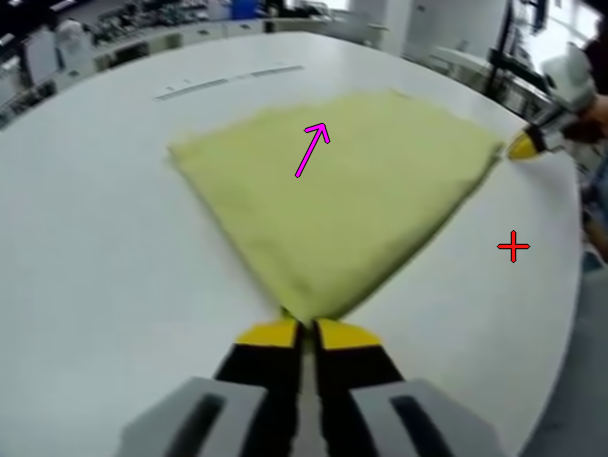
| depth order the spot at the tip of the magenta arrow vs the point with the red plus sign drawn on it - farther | the spot at the tip of the magenta arrow |
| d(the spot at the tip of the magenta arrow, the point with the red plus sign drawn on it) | 9.1 inches |
